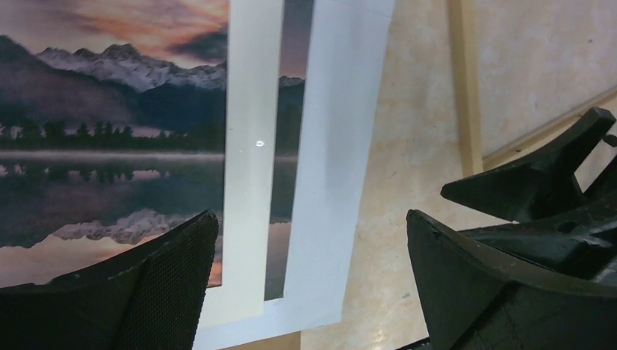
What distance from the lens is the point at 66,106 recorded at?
0.630 feet

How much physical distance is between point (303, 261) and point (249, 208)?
3.11 inches

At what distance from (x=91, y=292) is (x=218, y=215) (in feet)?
0.621

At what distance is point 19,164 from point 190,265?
0.153 meters

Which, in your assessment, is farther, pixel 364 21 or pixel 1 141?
pixel 364 21

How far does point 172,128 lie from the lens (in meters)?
0.220

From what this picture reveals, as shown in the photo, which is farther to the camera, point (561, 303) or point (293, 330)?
point (293, 330)

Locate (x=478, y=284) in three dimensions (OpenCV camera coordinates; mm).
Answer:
(45, 29, 84)

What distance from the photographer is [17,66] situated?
7.04 inches

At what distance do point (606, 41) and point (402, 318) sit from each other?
44.6 centimetres

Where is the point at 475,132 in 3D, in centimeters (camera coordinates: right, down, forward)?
(17.5, -4.4, 33.5)

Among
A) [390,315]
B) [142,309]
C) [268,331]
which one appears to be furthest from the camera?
[390,315]

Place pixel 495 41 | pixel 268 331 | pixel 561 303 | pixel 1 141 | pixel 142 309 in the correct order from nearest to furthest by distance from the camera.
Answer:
pixel 561 303, pixel 142 309, pixel 1 141, pixel 268 331, pixel 495 41

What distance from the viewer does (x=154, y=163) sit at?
22.1cm

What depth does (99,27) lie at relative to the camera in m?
0.189

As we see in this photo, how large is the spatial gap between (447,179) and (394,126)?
102mm

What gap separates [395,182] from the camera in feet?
1.063

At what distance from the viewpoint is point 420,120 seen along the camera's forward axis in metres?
0.317

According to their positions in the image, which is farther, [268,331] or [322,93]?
[268,331]

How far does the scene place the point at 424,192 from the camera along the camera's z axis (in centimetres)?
34.6

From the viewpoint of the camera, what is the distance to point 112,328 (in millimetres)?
70

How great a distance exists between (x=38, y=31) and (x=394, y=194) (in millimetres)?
297

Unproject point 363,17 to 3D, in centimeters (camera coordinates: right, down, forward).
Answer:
(4.5, -12.8, 26.2)
